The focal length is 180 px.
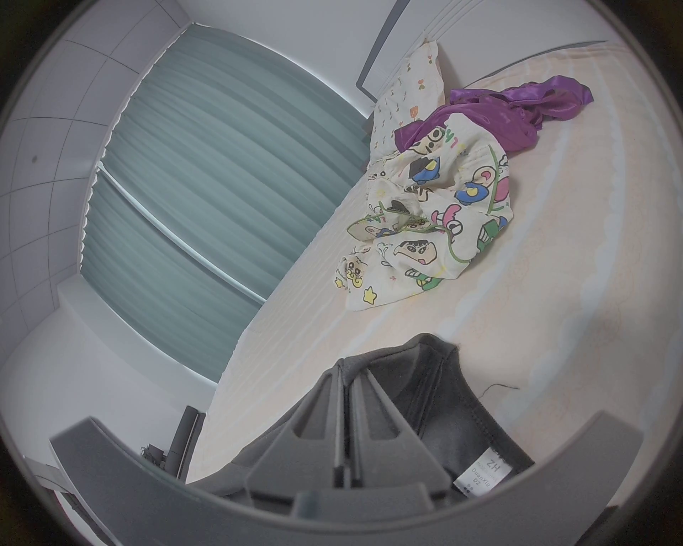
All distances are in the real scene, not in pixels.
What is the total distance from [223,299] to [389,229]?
1.76 m

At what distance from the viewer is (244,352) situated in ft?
2.66

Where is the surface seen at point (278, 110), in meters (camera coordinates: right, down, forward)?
(-0.482, -1.247, 1.084)

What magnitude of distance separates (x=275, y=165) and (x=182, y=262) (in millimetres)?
1185

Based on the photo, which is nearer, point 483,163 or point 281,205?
point 483,163

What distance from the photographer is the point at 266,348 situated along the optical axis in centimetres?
52.5

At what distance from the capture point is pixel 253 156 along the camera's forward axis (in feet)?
3.90

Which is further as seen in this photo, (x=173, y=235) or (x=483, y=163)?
(x=173, y=235)

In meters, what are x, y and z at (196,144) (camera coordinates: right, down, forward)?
(-1.153, -1.019, 1.036)

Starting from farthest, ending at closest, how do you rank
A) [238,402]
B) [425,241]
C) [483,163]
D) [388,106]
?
[388,106], [238,402], [425,241], [483,163]

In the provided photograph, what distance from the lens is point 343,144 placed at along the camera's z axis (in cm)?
129.4

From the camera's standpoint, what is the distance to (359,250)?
0.31 m

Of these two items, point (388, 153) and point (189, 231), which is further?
point (189, 231)

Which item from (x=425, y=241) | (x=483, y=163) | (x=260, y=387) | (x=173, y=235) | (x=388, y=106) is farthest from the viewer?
(x=173, y=235)

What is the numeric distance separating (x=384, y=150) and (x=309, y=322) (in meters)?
0.90

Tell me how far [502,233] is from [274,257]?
1541mm

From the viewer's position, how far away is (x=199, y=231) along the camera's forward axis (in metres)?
1.29

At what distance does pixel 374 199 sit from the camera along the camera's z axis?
26.7cm

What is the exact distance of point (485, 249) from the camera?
0.475ft

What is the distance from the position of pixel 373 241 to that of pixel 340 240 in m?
0.29

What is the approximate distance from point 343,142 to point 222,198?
3.492 ft

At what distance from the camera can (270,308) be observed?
0.89m

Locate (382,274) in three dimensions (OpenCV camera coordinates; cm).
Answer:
(5.0, 0.1, 22.0)
